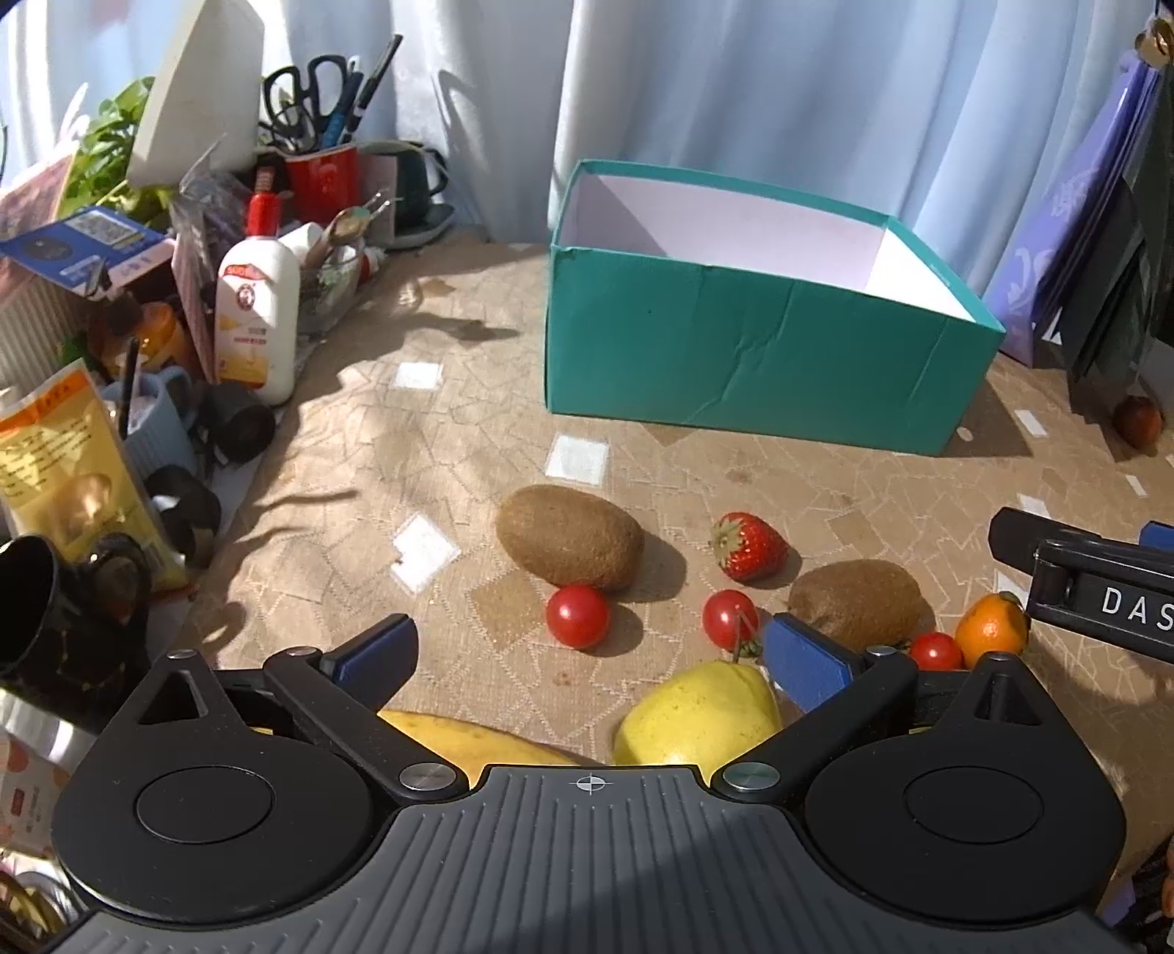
**Question:** Working up from the photo's lower edge, would the strawberry located at (748,548) be met sooner than the pear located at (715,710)?
**Answer:** No.

**Question:** With a single light equally far from each, which of the strawberry located at (748,548) or the teal box located at (706,299) would shade a tinier patch of the surface behind it?
**Answer:** The strawberry.

